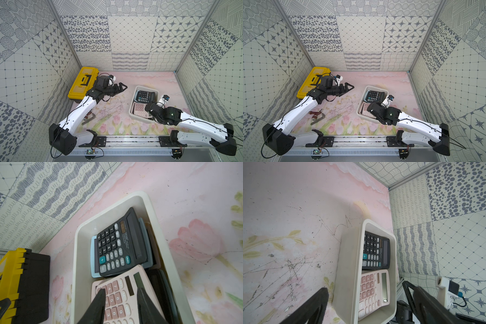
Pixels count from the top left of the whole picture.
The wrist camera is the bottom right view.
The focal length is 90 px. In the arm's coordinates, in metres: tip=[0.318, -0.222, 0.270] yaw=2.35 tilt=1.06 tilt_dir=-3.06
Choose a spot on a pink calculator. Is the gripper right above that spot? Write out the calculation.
Pink calculator: pixel (373, 292)
Where the gripper would land: (303, 277)
Offset right in the picture ~ 0.188 m
Offset up in the picture ~ -0.055 m
Picture right, in the arm's axes = (cos(yaw), sin(yaw)) = (cos(2.35), sin(2.35)) = (-0.703, 0.711)
Picture up, in the arm's axes = (-sin(yaw), cos(yaw)) = (-0.711, -0.703)
Move = offset right * picture right + offset up * picture up = 0.188 * (-0.703, 0.711) + (-0.055) * (-0.711, -0.703) = (-0.093, 0.172) m
Target = tip + move = (0.318, -0.222) + (-0.093, 0.172) = (0.225, -0.050) m
Length of the move = sqrt((-0.093)**2 + 0.172**2) = 0.196 m
Lined up (within 0.02 m)? 0.196 >= 0.02, so no
